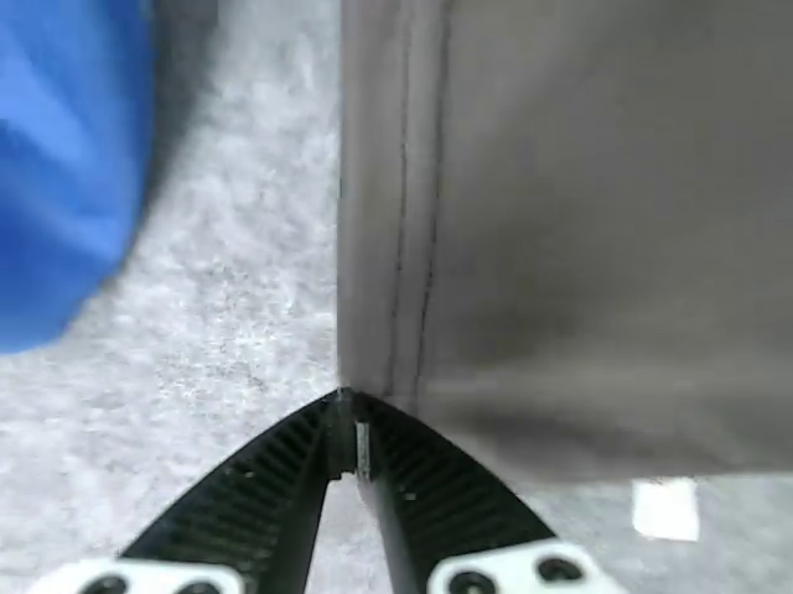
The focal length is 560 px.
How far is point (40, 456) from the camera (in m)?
0.151
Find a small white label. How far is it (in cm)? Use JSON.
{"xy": [665, 507], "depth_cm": 16.8}
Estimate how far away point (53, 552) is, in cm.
17.2
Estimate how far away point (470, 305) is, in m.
0.123
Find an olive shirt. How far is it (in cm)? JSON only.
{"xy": [582, 223], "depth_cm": 11.4}
